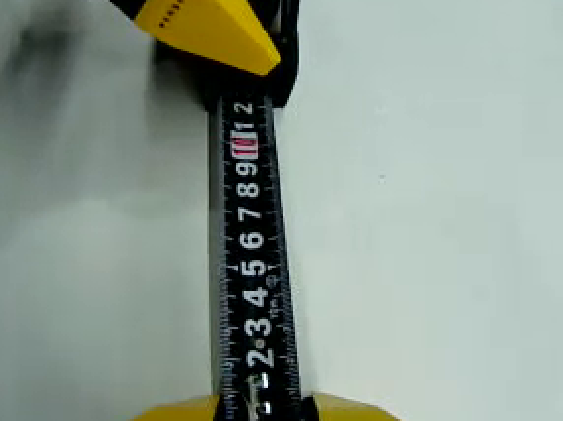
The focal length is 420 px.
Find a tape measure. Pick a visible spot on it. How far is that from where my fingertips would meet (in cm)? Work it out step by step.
Where the fingertips would meet: pixel (264, 392), depth ≈ 12.5 cm
Tape measure: pixel (260, 378), depth ≈ 11.4 cm
Forward = object depth - fingertip depth = 11.4 - 12.5 = -1.1 cm
Right of the fingertips ≈ -0.2 cm
Down from the fingertips ≈ -1.0 cm
Straight-line distance = √(forward² + right² + down²) = √((-1.1)² + (-0.2)² + (-1.0)²) = 1.5 cm
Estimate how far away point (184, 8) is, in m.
0.125
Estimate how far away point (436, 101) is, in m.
0.184
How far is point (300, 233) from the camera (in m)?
0.153
